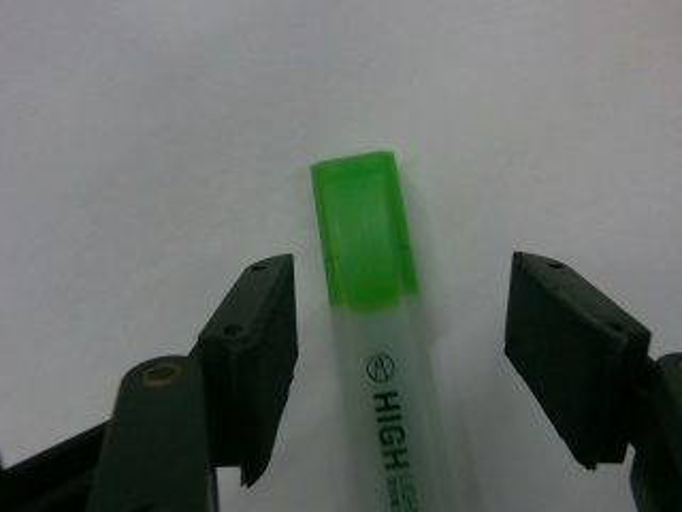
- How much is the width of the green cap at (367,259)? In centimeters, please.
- About 2.5 centimeters.
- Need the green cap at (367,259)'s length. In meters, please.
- About 0.045 meters.
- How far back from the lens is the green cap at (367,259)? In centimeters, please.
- About 13.2 centimeters.
